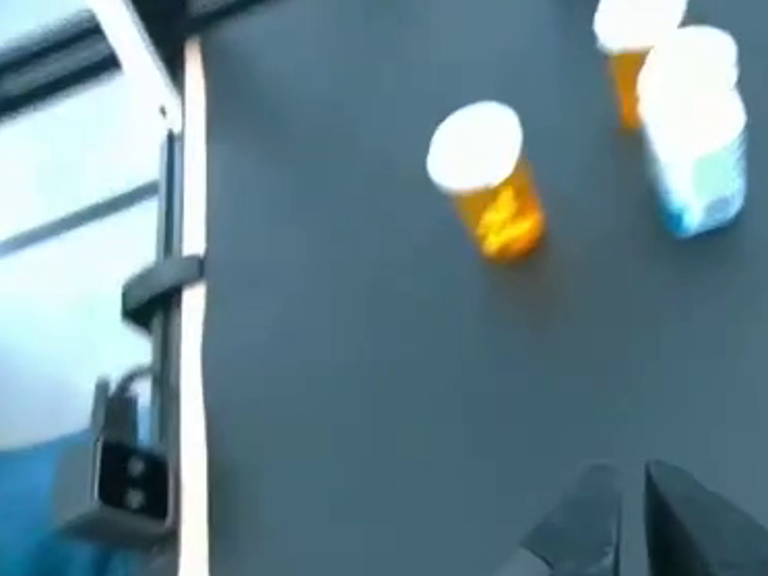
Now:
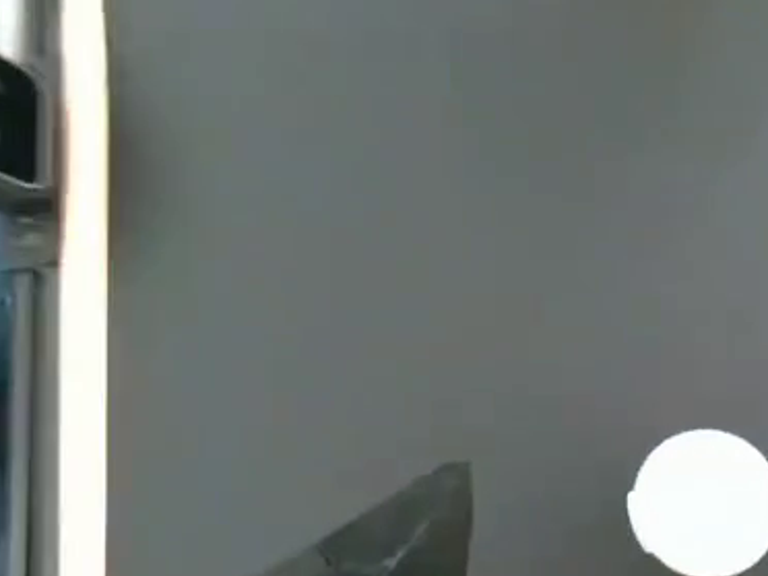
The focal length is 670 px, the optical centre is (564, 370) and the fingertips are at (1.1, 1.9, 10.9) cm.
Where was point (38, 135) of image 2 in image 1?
[168, 490]
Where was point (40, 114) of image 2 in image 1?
[169, 477]
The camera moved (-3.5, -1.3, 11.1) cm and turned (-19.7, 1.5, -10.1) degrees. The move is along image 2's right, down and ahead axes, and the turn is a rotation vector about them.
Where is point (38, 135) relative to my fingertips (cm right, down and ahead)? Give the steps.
Match in image 1: (168, 490)
Lens distortion: small
With the camera's turn undone = (168, 490) rotated by (19.7, -1.5, 10.1) degrees = (143, 183)
Parallax in x = 143 - 38 = 105 px
Pixels from centre = 143 - 564 = -421 px
Depth = (focal length · move right - pixels from centre · move ahead) / parallax = (670 · (-3.5) - (-421) · 11.1) / 105 = (-2345 - (-4673.1)) / 105 = 2328.1 / 105 = 22.2 cm
Right of the camera ≈ -17.7 cm
Down from the camera ≈ -7.9 cm
Offset = (right, down, depth) - fingertips = (-17.7, -7.9, 22.2) - (1.1, 1.9, 10.9) = (-18.8, -9.8, 11.3) cm
Would the fingertips close on that exact spot? no
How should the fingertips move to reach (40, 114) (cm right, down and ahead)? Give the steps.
Match in image 1: (169, 477)
Lens distortion: small
With the camera's turn undone = (169, 477) rotated by (19.7, -1.5, 10.1) degrees = (143, 169)
Parallax in x = 143 - 40 = 103 px
Pixels from centre = 143 - 564 = -421 px
Depth = (focal length · move right - pixels from centre · move ahead) / parallax = (670 · (-3.5) - (-421) · 11.1) / 103 = (-2345 - (-4673.1)) / 103 = 2328.1 / 103 = 22.6 cm
Right of the camera ≈ -17.9 cm
Down from the camera ≈ -8.8 cm
Offset = (right, down, depth) - fingertips = (-17.9, -8.8, 22.6) - (1.1, 1.9, 10.9) = (-19.0, -10.7, 11.7) cm
Would the fingertips close on that exact spot? no
